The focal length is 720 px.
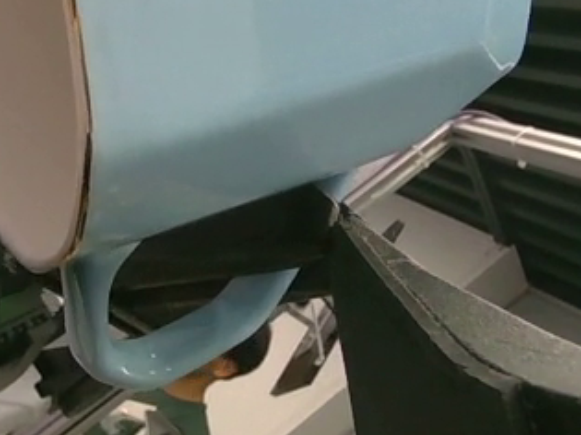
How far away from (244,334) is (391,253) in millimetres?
50

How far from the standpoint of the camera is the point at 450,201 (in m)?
3.554

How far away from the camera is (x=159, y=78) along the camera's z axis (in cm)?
8.6

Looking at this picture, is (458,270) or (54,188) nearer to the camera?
(54,188)

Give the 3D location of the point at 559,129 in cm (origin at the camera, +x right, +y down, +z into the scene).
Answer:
(94.7, -31.8, 267.6)

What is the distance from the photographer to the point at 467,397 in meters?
0.076

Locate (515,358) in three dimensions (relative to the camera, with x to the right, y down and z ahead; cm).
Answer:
(2.3, 1.5, 8.1)

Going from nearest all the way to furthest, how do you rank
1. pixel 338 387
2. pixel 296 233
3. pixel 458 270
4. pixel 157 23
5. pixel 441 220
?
1. pixel 157 23
2. pixel 296 233
3. pixel 338 387
4. pixel 458 270
5. pixel 441 220

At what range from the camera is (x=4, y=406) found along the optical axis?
1.655 ft

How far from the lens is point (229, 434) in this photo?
9.613ft

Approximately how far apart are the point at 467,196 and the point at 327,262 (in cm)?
334.3

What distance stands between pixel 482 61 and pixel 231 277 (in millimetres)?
70

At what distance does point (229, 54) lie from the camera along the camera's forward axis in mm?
92

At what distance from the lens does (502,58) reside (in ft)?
0.462

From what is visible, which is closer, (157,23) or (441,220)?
(157,23)

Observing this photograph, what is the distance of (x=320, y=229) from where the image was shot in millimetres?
151

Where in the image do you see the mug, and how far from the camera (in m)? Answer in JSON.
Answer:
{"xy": [229, 2], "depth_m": 0.090}

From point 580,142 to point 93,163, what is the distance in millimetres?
825
